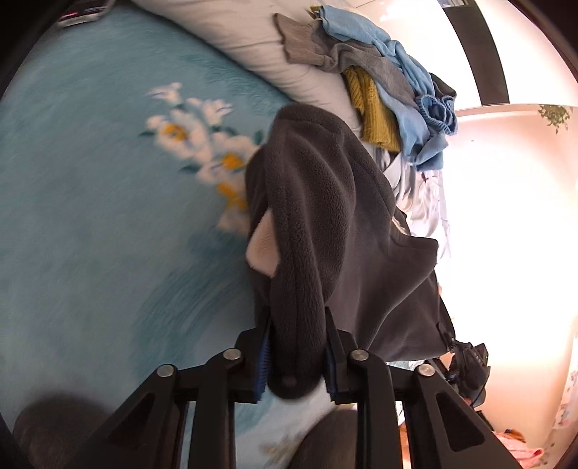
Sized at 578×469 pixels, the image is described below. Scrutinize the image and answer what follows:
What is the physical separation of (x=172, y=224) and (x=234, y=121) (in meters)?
0.129

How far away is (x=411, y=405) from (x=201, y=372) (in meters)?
0.079

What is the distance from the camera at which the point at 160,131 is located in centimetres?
14.7

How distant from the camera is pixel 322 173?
11.0cm

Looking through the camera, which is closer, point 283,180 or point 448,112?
point 283,180

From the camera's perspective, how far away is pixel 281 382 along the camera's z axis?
0.093 m

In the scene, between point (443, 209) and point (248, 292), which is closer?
point (248, 292)

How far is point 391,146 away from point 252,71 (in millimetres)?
236

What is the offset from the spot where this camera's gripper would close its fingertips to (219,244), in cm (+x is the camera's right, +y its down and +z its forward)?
(-6.0, -4.2, 5.2)

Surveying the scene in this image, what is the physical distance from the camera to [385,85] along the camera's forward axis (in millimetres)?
250

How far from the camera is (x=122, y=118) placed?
11.6 centimetres

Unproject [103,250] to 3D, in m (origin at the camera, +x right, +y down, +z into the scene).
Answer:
(-0.125, -0.002, 0.109)

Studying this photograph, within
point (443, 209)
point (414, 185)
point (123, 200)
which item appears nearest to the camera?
point (123, 200)

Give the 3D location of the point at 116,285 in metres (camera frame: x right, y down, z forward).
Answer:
(-0.118, 0.022, 0.115)

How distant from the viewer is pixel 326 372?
0.264 ft

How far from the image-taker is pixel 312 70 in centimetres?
22.2

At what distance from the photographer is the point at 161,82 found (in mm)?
137

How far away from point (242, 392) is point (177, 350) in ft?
0.355

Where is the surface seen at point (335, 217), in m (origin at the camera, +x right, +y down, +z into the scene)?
(0.022, -0.018, 0.111)

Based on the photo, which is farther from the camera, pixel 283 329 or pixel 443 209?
pixel 443 209

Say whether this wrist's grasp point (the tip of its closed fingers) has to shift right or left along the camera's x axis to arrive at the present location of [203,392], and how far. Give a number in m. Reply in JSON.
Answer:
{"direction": "left", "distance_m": 0.028}

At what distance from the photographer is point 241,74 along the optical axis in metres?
0.201

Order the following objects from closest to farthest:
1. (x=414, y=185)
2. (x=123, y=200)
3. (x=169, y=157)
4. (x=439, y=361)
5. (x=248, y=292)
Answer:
1. (x=123, y=200)
2. (x=169, y=157)
3. (x=248, y=292)
4. (x=439, y=361)
5. (x=414, y=185)

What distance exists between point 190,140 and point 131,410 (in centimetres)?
19.9

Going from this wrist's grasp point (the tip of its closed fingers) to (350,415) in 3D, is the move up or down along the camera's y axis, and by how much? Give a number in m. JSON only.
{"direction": "down", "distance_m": 0.203}

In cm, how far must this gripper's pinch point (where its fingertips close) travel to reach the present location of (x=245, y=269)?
8.1

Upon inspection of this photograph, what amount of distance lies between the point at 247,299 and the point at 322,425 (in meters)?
0.219
